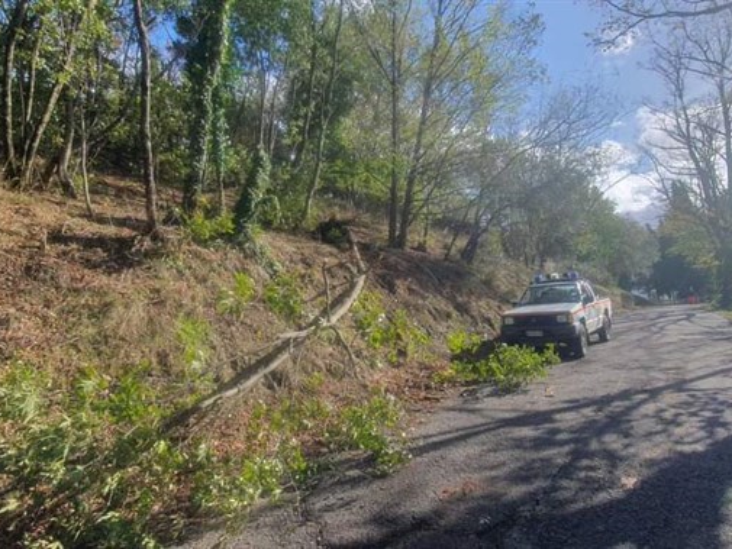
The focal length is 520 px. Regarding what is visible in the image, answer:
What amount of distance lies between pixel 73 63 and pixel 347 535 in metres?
10.6

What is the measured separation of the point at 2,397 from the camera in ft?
12.5

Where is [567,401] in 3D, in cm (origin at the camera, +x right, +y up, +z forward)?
(291, -184, 743)

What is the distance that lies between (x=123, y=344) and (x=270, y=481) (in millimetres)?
3330

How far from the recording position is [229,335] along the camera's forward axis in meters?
7.96

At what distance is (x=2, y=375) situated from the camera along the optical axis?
17.4 ft

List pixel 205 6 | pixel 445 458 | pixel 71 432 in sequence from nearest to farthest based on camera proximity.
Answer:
pixel 71 432 < pixel 445 458 < pixel 205 6

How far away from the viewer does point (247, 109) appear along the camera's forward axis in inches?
860

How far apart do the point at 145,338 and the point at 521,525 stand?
16.6 ft

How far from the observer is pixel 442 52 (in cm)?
1674

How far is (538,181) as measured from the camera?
812 inches

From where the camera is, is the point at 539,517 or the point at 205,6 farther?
the point at 205,6

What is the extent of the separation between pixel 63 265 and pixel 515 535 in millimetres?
6690

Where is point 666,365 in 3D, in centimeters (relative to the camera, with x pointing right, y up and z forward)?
(583, -177, 991)

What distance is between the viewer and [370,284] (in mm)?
13178

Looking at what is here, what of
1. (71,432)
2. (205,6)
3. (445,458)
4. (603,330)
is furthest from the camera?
(603,330)

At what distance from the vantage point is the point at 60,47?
10.3 meters

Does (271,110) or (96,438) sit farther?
(271,110)

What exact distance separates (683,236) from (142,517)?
127 feet

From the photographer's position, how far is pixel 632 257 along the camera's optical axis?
174 ft

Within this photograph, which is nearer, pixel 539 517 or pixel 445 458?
pixel 539 517

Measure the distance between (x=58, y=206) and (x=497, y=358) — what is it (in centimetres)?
864

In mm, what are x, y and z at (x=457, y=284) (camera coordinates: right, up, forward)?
(3025, -334, 17076)
